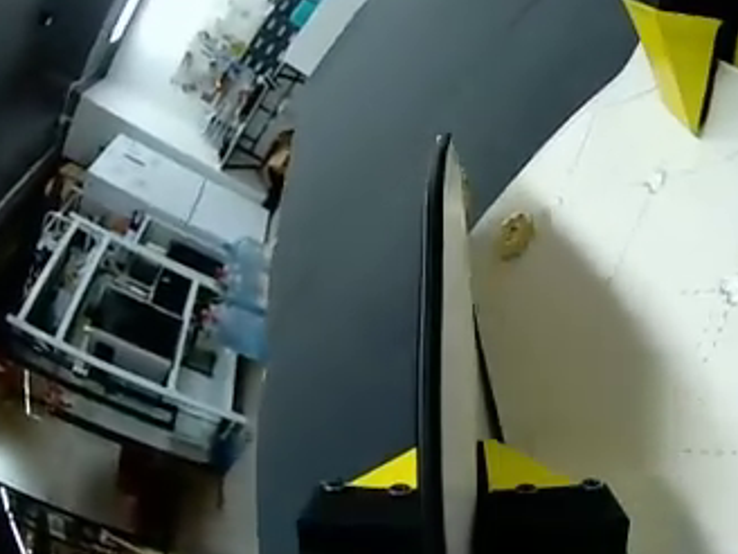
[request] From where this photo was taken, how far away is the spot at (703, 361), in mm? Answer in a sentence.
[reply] The camera sees the spot at (703, 361) at a depth of 94mm.
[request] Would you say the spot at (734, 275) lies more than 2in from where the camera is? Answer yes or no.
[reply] Yes
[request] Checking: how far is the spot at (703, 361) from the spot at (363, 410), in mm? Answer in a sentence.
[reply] The straight-line distance between the spot at (703, 361) and the spot at (363, 410) is 252mm.
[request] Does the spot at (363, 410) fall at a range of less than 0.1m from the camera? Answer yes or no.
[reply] No
